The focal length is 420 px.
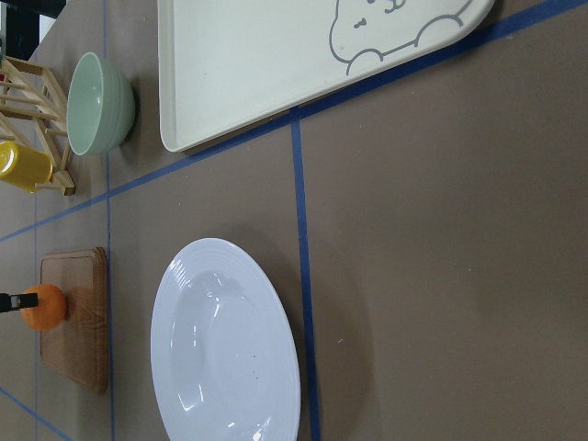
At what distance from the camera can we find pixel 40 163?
72.7cm

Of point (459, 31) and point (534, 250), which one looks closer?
point (534, 250)

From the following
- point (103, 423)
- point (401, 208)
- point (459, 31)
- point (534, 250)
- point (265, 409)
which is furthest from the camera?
point (103, 423)

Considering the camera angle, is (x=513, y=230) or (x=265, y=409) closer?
(x=513, y=230)

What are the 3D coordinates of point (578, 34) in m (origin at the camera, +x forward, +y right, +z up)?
(0.212, 0.143, 0.093)

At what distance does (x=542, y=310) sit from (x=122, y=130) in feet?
1.677

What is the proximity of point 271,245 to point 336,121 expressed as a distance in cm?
12.1

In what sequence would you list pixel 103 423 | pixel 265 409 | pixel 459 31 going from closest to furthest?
pixel 459 31, pixel 265 409, pixel 103 423

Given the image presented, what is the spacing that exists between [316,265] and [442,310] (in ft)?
0.347

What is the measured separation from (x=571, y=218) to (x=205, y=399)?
0.349 metres

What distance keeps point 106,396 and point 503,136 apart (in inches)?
24.97

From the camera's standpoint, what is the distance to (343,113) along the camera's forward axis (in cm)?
31.9

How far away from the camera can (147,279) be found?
0.539 m

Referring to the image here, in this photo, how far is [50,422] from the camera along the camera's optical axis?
0.815 metres

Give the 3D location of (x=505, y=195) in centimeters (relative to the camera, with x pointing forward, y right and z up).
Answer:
(23.5, 11.8, 1.3)

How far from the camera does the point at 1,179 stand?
69.1cm

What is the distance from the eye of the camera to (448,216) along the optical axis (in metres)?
0.259

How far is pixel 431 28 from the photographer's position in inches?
10.48

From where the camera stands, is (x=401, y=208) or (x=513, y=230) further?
(x=401, y=208)

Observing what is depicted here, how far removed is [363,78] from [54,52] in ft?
2.624

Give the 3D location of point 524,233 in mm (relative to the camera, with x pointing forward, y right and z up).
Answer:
(229, 124, -8)

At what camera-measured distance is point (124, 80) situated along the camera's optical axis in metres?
0.540

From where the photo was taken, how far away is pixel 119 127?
541mm
